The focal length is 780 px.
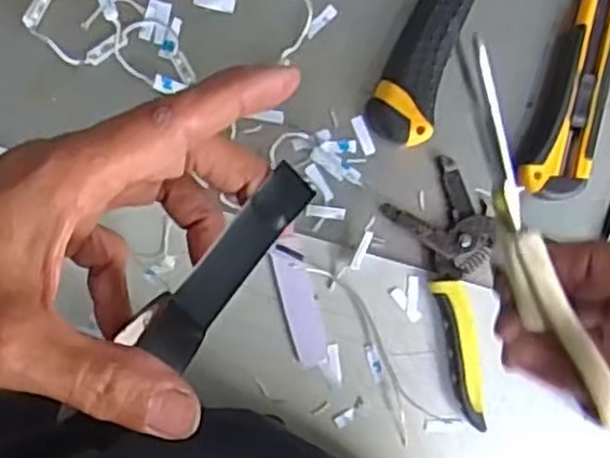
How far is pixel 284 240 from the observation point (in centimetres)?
49.4

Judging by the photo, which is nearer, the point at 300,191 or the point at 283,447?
the point at 300,191

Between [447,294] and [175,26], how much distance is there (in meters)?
0.238

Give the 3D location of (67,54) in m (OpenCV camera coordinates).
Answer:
(-0.141, -0.102, 0.468)

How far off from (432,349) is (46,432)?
252 millimetres

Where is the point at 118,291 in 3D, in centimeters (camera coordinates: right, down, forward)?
(-7.5, 2.5, 31.0)

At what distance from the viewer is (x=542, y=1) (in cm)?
53.2

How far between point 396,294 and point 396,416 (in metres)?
0.080

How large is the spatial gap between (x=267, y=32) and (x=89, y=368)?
31.5cm

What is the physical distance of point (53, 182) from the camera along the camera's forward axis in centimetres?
23.9

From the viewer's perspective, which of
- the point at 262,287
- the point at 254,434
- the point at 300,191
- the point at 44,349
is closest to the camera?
the point at 44,349

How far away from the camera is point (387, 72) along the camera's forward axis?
0.511m

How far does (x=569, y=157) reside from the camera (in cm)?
51.5

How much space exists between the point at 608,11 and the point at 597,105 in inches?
2.35

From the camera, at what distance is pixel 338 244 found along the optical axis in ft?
1.650

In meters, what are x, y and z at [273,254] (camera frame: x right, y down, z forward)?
(-0.020, 0.017, 0.491)

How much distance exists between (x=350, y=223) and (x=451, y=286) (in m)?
0.076

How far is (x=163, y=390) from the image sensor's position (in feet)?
0.797

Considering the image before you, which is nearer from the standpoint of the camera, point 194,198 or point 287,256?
point 194,198

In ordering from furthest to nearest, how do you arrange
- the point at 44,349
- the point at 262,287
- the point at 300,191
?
the point at 262,287 → the point at 300,191 → the point at 44,349

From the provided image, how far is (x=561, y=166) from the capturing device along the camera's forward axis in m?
0.514

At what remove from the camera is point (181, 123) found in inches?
10.14

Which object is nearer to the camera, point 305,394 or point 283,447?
point 283,447
